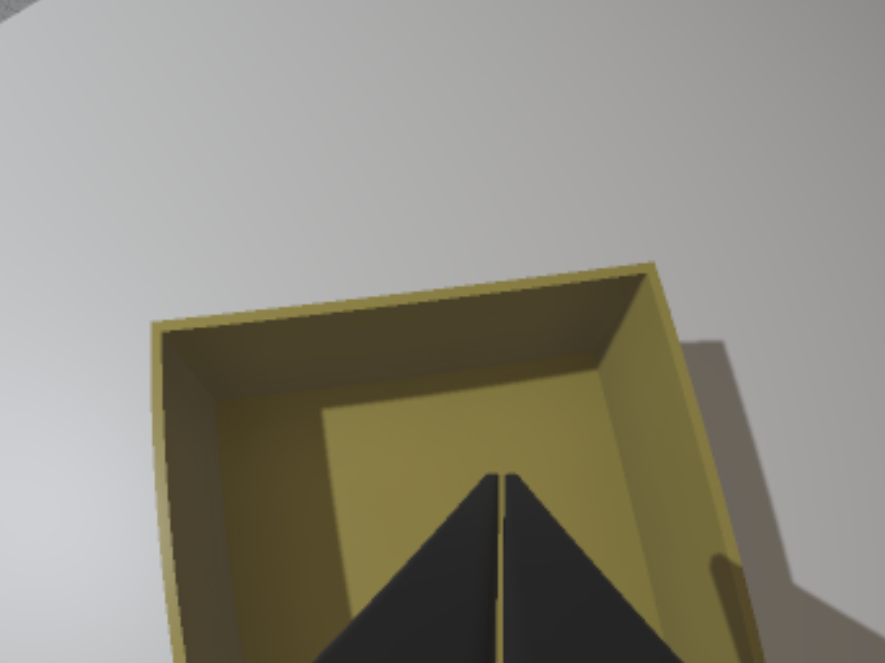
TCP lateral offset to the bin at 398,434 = 48 mm left
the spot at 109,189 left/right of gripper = left
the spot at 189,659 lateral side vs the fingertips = left
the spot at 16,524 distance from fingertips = 284 mm
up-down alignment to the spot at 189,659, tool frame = 94 mm down
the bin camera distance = 320 mm
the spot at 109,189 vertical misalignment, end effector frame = 56 mm up
